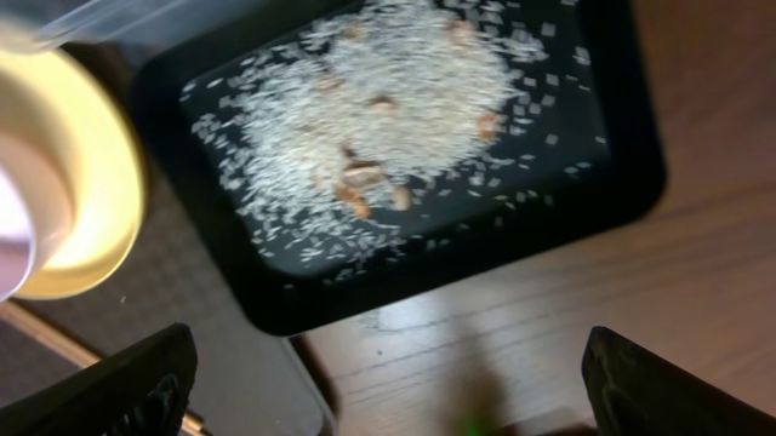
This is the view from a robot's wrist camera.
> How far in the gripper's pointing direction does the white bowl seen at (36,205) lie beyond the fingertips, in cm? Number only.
14.9
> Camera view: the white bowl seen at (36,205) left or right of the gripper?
left
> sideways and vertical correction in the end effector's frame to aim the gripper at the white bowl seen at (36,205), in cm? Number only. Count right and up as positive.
[-21.6, -2.3]
